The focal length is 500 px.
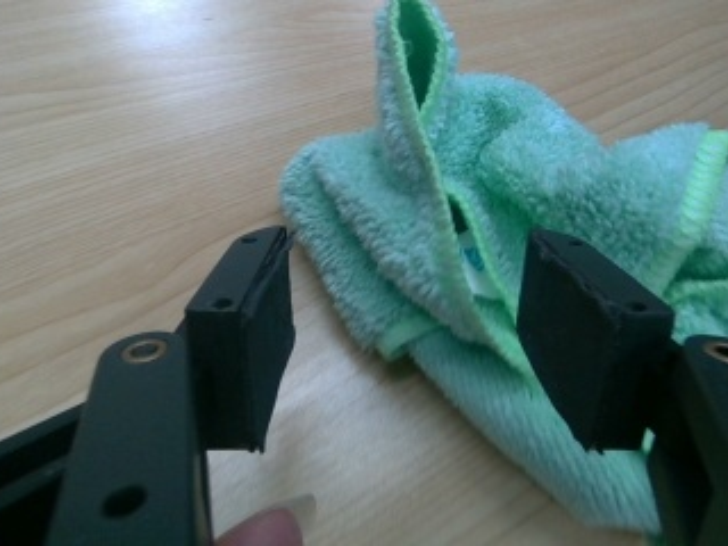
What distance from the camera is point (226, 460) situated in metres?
0.129

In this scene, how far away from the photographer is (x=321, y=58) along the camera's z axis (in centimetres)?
22.6

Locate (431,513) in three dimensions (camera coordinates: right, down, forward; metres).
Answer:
(0.017, 0.061, 0.125)

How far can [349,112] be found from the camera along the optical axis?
20.6 cm

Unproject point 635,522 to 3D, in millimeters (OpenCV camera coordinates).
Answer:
(60, 55, 107)

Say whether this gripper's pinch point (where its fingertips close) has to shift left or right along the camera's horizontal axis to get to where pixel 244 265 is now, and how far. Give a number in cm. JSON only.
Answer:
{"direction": "left", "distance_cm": 2.8}

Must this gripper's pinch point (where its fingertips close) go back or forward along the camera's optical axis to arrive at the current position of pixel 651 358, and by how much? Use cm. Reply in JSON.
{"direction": "back", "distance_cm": 3.4}

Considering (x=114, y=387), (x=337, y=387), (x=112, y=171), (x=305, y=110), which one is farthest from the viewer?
(x=305, y=110)

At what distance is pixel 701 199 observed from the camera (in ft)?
0.363

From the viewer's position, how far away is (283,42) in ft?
0.758

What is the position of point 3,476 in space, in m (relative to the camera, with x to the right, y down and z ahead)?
(-0.046, 0.026, 0.064)

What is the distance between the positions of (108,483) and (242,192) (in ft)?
0.451

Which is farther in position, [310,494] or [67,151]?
[67,151]

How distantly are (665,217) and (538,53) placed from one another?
165mm

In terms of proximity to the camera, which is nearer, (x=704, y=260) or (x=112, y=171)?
(x=704, y=260)

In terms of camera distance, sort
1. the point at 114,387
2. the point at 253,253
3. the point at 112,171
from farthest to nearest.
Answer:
the point at 112,171, the point at 253,253, the point at 114,387

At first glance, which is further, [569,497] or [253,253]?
[569,497]

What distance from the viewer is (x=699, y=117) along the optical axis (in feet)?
0.739

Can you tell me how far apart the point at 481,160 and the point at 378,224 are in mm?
41

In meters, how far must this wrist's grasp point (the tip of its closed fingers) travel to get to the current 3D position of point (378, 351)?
0.049

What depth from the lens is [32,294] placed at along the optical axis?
0.150m

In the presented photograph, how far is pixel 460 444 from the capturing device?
135mm

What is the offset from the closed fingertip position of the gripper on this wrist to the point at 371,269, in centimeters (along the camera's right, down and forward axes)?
(-0.5, 0.4, 3.8)

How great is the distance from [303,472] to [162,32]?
0.670 ft

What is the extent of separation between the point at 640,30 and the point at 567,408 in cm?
26.3

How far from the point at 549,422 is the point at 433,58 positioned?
10.9 centimetres

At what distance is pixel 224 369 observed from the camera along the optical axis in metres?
0.077
